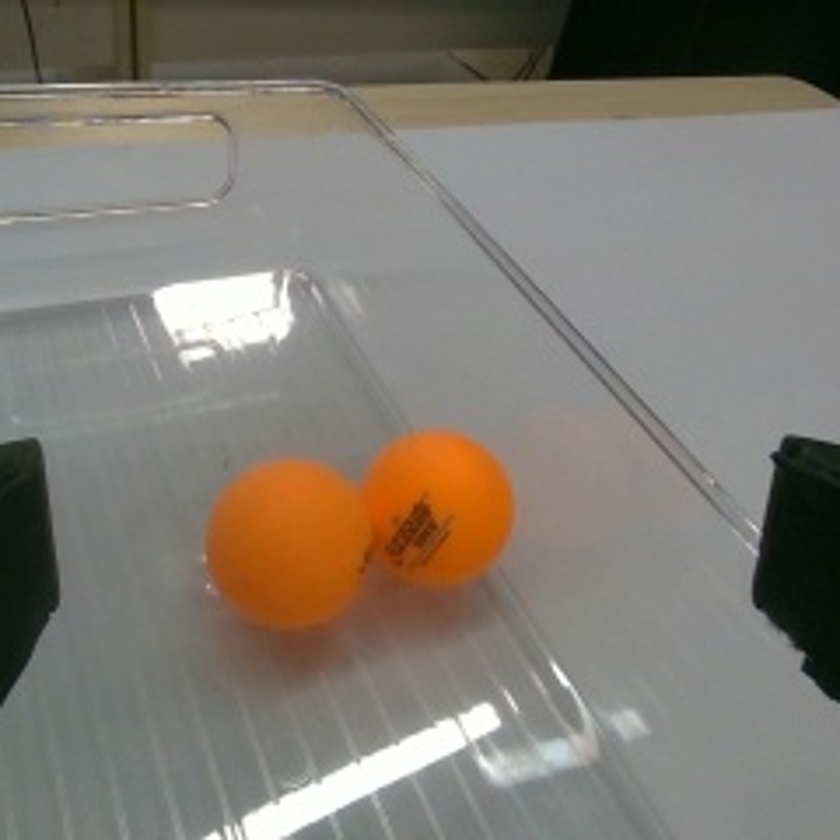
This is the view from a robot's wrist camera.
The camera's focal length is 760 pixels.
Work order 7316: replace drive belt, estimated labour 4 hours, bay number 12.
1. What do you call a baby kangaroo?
A joey
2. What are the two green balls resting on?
The balls are orange, and they rest on clear plastic.
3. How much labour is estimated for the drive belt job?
The estimated labour is 4 hours.
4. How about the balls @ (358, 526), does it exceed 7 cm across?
no
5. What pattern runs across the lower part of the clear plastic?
It has a row of roughly parallel lines or ridges.
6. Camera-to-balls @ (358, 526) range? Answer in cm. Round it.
18
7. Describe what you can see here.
Two orange balls sit side by side on a clear plastic tray or lid with a ridged surface. It lies on a white covering over a light wooden surface, and bright light reflects off the plastic. Dark gripper fingers show at the left and right edges.
